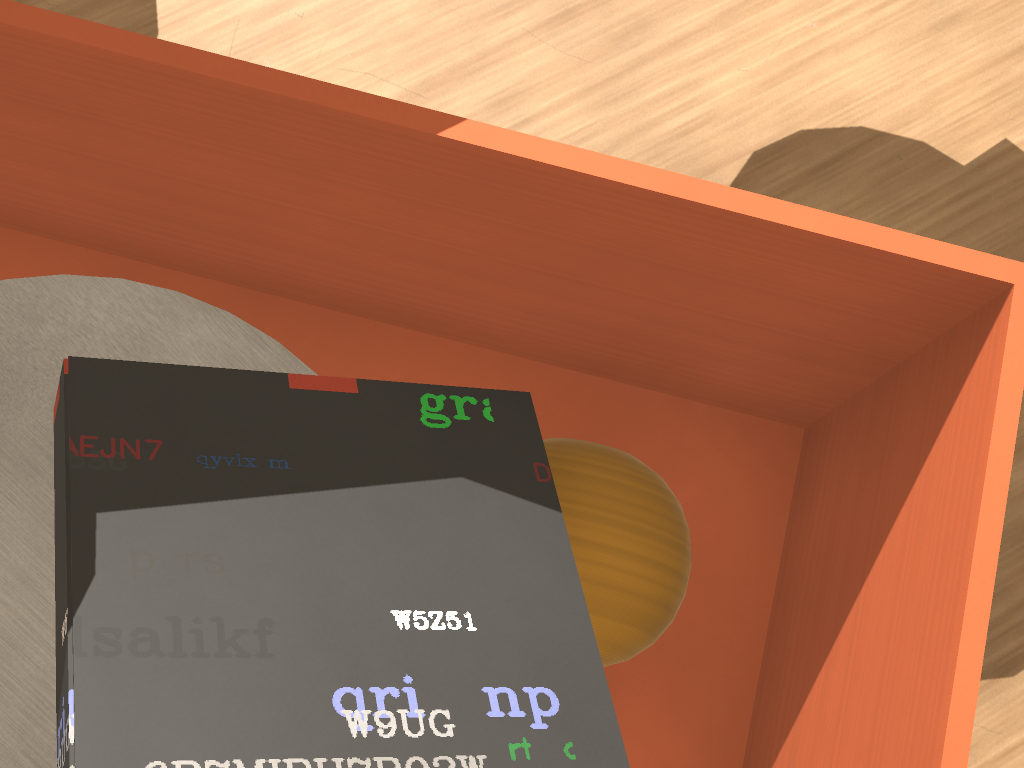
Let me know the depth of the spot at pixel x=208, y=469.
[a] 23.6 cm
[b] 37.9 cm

b

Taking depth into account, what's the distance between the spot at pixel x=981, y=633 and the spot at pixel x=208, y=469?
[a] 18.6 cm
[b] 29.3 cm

a

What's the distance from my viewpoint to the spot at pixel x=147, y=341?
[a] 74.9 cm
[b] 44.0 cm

b

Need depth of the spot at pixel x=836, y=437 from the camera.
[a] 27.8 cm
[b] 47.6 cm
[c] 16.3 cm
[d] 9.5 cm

b

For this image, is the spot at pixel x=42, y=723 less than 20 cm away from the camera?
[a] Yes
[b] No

b

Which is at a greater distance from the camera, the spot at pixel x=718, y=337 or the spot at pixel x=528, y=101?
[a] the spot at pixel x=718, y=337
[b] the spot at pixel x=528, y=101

b

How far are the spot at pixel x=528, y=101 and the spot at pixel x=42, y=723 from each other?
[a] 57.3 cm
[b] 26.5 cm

b

